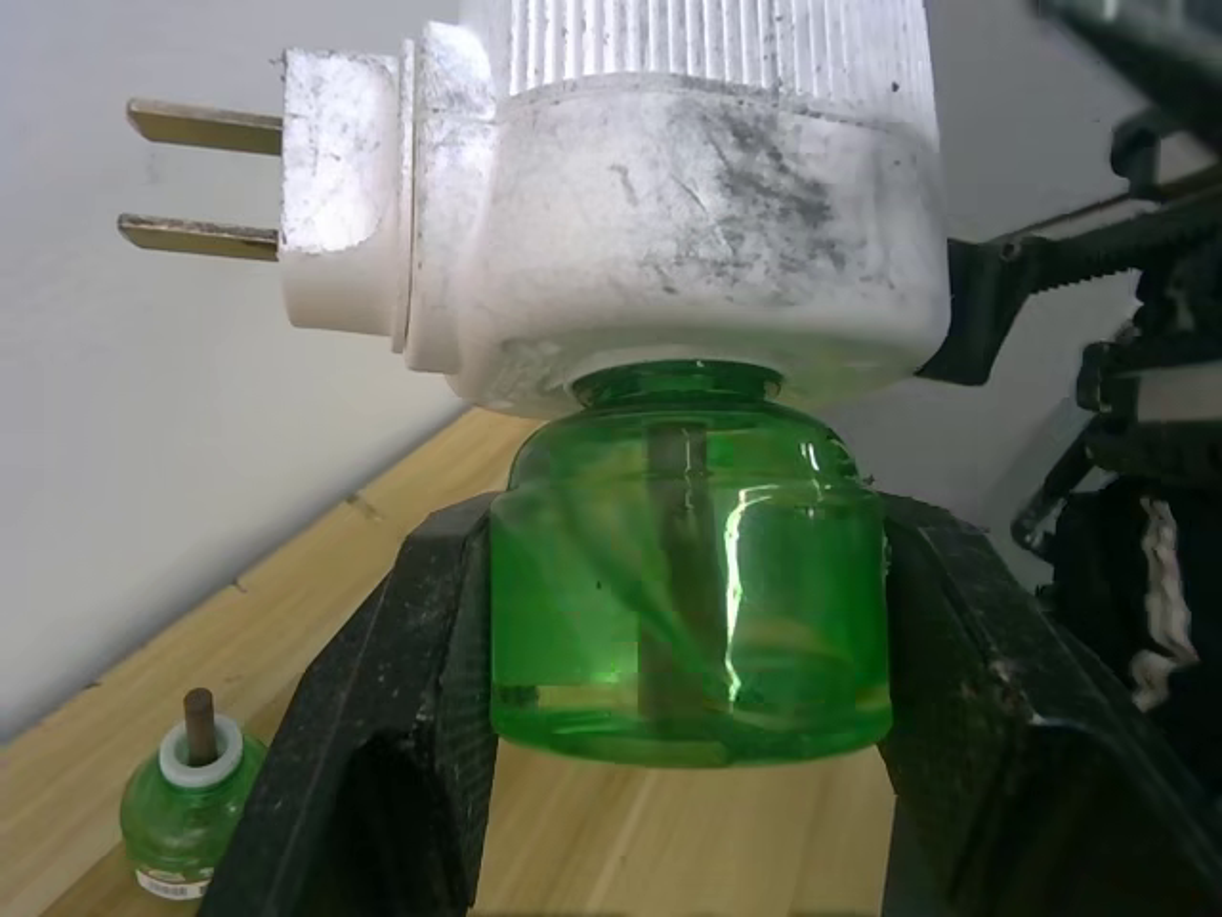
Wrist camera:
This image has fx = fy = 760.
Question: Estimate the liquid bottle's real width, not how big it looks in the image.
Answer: 4.1 cm

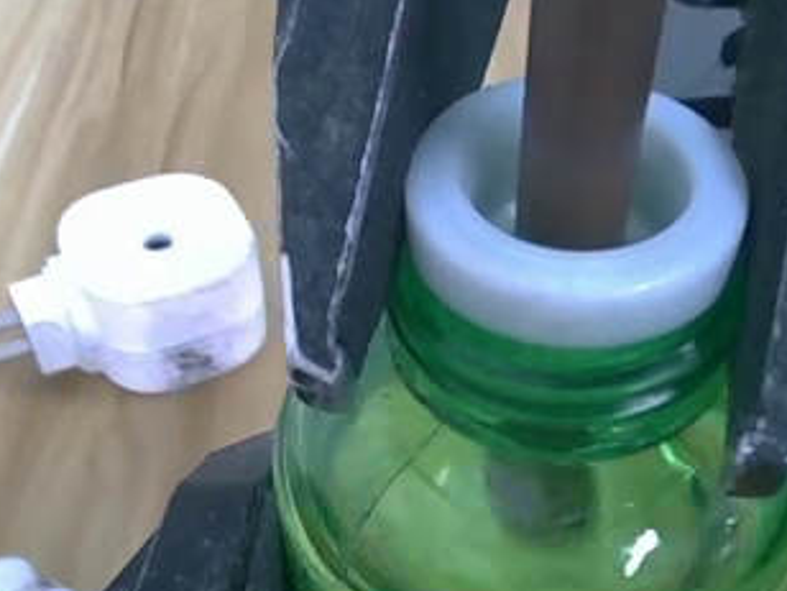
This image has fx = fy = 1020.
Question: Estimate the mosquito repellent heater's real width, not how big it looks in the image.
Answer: 7.2 cm

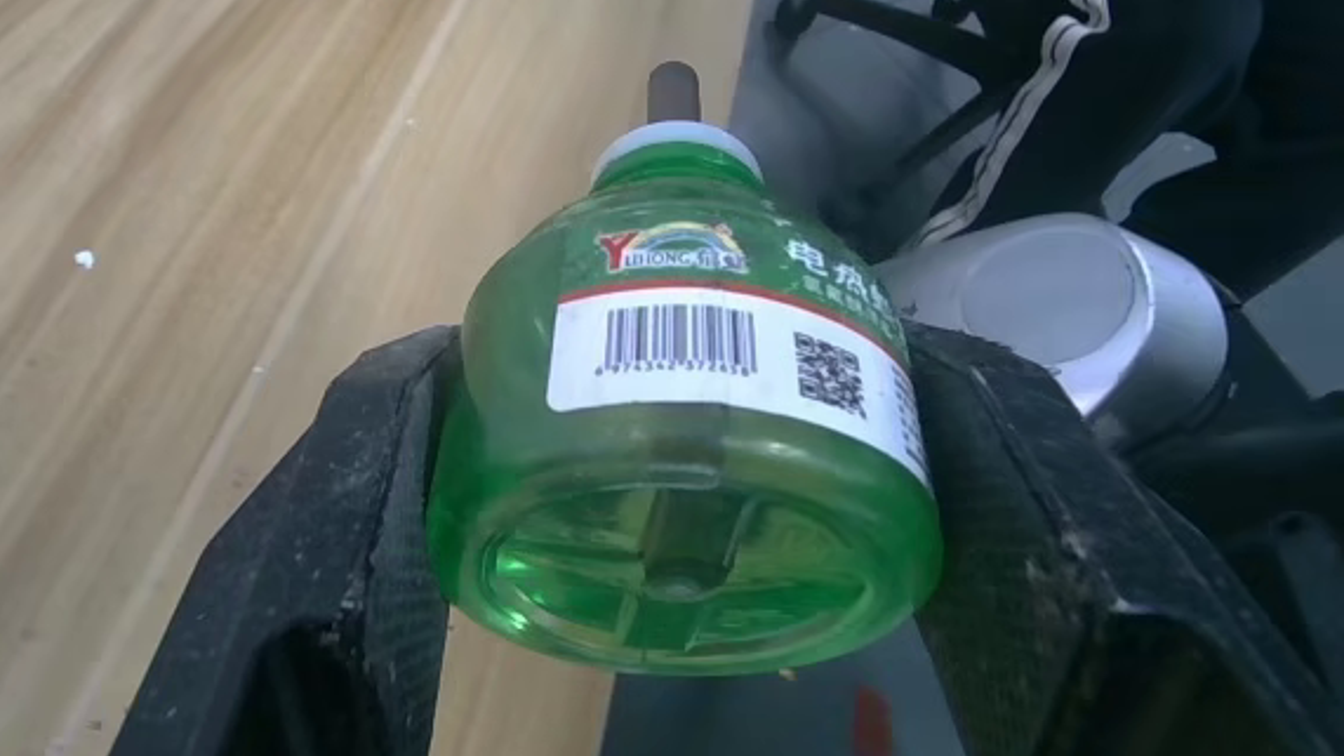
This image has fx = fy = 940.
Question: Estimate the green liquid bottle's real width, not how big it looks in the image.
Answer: 4.7 cm

